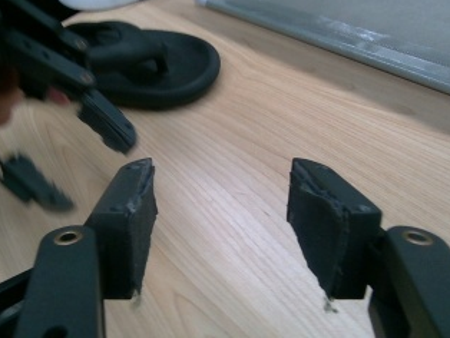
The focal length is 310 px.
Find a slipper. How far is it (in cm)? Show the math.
Location: (154, 66)
Edge pixels: (132, 106), (146, 30)
Apparent size = sqrt((146 - 132)^2 + (106 - 30)^2) = 77 px
Actual size ≈ 7.6 cm
Distance from the camera = focal length * actual size / apparent size = 310 * 7.6 / 77 = 30.6 cm
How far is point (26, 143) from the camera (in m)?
0.32
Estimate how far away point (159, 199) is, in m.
0.24
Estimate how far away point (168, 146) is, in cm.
27.3
